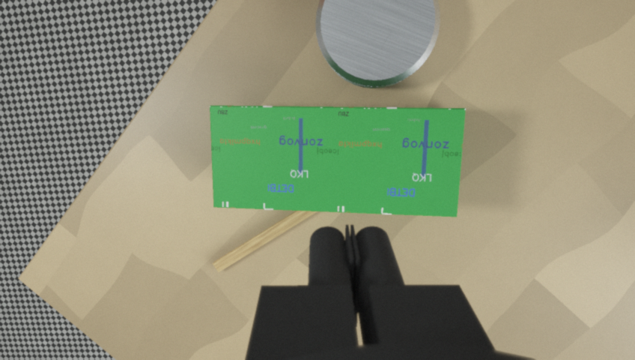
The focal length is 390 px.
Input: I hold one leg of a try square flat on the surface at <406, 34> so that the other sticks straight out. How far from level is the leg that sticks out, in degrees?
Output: 90
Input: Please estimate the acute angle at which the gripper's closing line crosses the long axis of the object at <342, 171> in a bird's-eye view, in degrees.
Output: 1
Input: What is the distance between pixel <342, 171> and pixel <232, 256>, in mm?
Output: 141
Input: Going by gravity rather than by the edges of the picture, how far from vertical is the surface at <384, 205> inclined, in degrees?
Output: 90
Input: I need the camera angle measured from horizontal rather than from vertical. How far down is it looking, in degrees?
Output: 78
